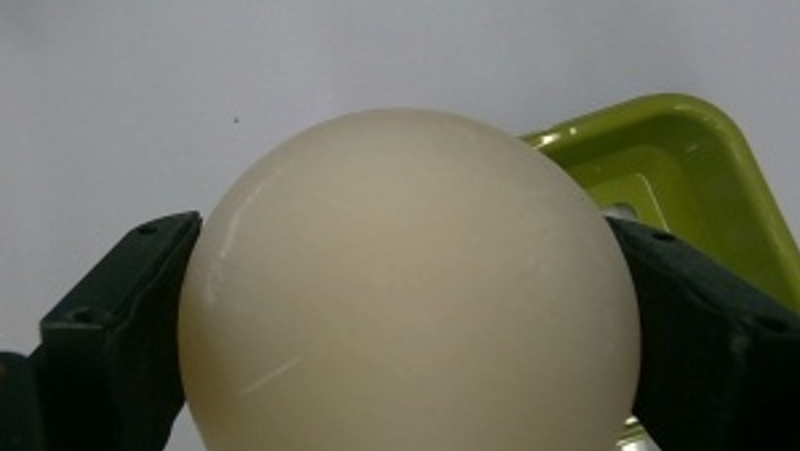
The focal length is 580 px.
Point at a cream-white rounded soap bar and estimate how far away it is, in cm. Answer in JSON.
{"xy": [412, 342], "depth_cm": 7.2}
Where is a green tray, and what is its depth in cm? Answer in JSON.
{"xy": [654, 153], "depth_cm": 17.8}
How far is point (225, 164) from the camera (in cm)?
20.3
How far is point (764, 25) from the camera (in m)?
0.200
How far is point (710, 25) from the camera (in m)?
0.201
